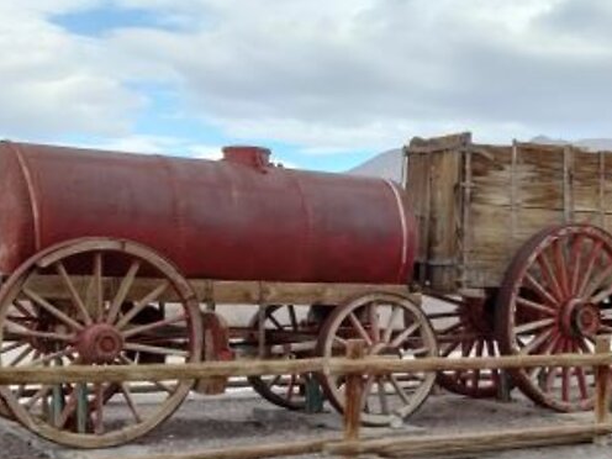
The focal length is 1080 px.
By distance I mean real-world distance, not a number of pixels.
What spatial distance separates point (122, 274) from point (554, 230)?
488cm

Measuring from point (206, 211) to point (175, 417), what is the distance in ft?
9.08

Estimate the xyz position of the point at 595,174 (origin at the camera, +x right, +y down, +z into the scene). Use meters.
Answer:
(3.49, -0.69, 12.89)

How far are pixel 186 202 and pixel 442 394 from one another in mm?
5065

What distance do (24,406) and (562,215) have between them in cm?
636

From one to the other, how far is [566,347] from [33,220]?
5.94 m

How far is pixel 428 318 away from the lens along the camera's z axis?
1172cm

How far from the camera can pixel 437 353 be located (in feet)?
36.8

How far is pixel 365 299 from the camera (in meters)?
11.2

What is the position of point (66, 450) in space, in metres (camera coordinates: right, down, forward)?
(-2.10, 1.97, 9.97)

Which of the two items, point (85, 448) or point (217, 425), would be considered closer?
point (85, 448)

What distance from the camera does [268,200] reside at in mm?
10946

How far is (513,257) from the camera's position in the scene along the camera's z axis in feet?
39.8

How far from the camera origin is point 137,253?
10029mm

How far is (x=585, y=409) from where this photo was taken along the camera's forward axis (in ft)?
39.3

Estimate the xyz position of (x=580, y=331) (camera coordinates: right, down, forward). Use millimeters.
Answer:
(3131, 1159, 12133)

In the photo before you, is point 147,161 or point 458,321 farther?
point 458,321

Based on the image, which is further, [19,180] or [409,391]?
[409,391]

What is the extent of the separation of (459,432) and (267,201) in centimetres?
296

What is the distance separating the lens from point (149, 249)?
1014 cm

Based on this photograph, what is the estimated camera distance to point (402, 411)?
1104cm
